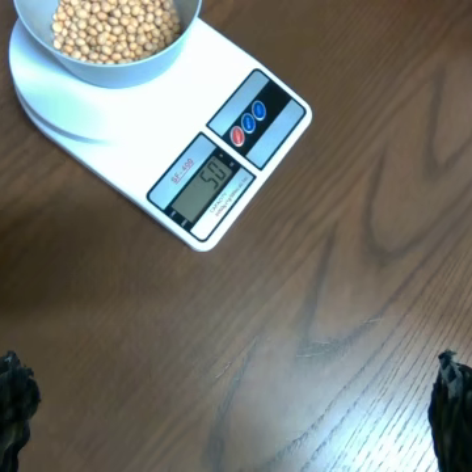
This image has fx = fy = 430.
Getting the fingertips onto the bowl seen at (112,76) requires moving 8.2 cm to the left, 4.3 cm up and 22.8 cm forward.
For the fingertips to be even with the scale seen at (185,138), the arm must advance 25.4 cm.
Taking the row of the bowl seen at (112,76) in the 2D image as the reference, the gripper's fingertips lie below it.
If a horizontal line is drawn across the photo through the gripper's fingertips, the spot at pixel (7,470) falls below it.
